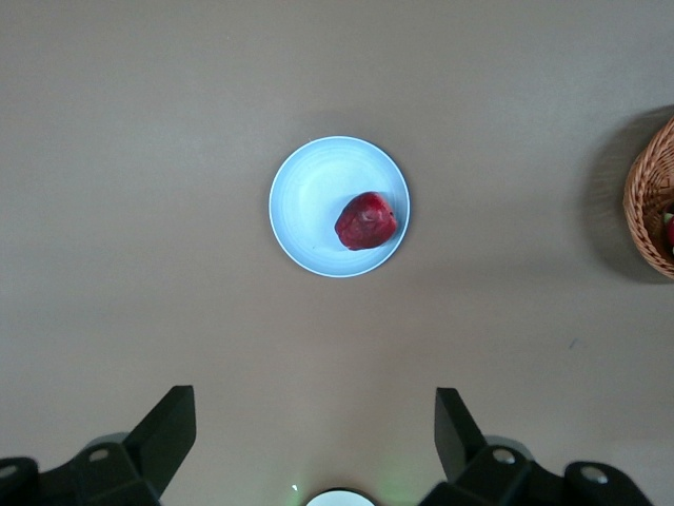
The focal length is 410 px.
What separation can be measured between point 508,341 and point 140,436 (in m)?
0.61

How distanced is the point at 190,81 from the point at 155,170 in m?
0.14

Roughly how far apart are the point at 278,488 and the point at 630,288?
656mm

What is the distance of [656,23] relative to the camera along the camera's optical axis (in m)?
0.53

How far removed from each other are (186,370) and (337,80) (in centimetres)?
50.7

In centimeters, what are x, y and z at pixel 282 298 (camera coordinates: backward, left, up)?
(-63.2, 8.9, -6.4)

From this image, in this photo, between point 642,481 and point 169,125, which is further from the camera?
point 642,481

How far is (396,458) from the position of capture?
0.68m

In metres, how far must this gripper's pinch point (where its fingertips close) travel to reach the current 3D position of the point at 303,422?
0.56

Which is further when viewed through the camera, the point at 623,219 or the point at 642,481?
the point at 642,481

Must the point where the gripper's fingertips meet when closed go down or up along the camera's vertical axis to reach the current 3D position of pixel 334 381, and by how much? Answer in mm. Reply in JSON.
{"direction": "down", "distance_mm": 137}

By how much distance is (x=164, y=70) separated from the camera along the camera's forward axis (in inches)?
22.36

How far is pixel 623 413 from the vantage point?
645 mm

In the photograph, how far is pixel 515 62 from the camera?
544 mm

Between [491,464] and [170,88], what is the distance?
62.0 centimetres

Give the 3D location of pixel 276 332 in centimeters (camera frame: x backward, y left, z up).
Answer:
(-64.5, 10.1, -11.8)

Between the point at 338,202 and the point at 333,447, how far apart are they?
40.9 cm

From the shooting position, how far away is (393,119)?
0.57 metres

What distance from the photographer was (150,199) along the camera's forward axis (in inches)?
23.97

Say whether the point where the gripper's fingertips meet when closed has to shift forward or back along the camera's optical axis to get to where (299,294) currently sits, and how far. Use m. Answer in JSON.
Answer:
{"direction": "forward", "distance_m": 0.465}

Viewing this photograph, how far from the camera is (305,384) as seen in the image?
0.66 metres

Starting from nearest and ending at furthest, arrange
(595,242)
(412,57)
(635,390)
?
(412,57) → (595,242) → (635,390)

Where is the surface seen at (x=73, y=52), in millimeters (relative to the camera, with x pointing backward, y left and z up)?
(-569, 376, 288)

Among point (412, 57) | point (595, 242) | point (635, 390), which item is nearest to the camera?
point (412, 57)

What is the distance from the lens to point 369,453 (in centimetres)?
68.4

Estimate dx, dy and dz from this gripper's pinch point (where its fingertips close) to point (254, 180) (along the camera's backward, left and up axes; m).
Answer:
(-0.431, 0.115, 0.174)

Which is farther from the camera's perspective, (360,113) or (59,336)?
(59,336)
